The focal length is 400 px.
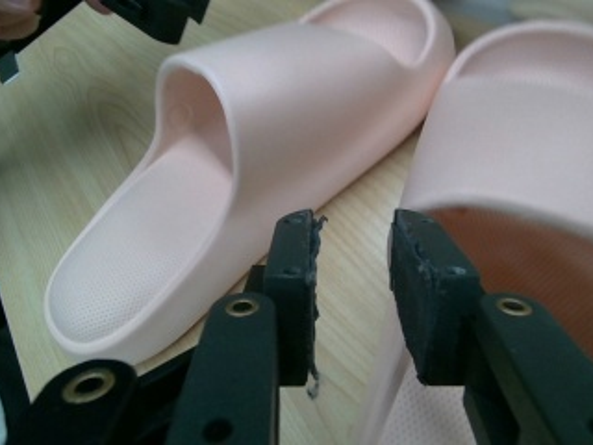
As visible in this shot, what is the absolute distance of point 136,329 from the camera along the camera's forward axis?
189 mm

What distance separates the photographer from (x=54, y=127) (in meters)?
0.340

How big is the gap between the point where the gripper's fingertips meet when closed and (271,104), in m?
0.078

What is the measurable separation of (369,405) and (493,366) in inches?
4.40

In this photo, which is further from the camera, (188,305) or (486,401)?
(188,305)

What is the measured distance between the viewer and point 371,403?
16.2cm

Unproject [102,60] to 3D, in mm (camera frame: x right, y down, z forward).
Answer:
(-169, -142, 362)

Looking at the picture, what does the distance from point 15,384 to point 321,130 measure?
0.226m

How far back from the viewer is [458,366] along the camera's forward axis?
0.076 m

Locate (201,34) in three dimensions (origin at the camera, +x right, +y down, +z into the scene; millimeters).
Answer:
(-76, -151, 327)

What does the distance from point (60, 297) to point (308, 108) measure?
154mm

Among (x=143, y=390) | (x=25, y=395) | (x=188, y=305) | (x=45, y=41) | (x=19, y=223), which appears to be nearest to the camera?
(x=143, y=390)

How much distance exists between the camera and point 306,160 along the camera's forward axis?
0.626 ft

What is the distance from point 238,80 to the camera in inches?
6.19

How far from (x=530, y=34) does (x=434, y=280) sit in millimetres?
157

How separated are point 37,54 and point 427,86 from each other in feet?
1.299

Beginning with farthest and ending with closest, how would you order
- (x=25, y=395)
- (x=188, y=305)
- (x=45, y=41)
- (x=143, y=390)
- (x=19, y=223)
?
(x=45, y=41), (x=19, y=223), (x=25, y=395), (x=188, y=305), (x=143, y=390)

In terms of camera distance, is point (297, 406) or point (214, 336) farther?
point (297, 406)

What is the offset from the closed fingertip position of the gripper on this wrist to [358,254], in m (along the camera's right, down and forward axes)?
(0.014, 0.009, 0.082)

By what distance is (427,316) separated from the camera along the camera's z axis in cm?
7.4

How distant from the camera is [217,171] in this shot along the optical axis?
8.54 inches

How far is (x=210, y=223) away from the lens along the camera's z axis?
203mm

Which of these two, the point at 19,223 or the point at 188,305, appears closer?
the point at 188,305

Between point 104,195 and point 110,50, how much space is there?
0.163 metres

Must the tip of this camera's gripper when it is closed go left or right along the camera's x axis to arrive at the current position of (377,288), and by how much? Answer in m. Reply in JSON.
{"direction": "right", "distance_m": 0.021}

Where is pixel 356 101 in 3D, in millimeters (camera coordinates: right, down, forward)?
(28, -56, 185)

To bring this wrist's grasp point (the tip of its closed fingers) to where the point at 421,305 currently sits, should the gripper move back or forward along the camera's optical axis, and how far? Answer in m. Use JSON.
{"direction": "back", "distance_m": 0.034}
